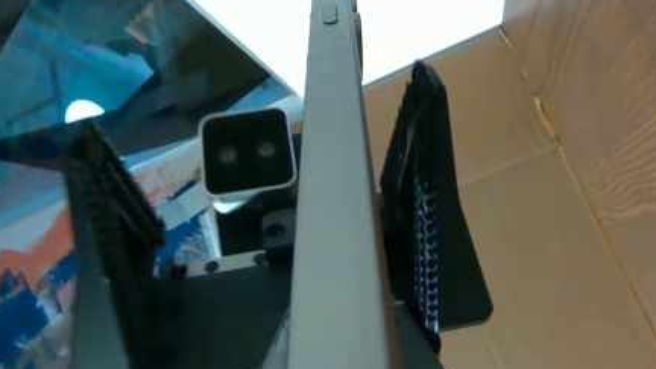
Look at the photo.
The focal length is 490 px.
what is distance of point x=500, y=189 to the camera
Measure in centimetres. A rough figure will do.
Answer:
Around 77 centimetres.
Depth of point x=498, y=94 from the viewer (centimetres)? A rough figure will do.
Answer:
Around 79 centimetres.
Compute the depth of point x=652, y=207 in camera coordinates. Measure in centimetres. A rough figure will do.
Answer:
Around 52 centimetres.
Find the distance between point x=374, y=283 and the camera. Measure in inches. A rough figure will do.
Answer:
Around 3 inches.
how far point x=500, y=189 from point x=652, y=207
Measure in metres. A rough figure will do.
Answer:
Around 0.27 metres.
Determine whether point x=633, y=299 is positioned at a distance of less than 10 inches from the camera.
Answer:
No.
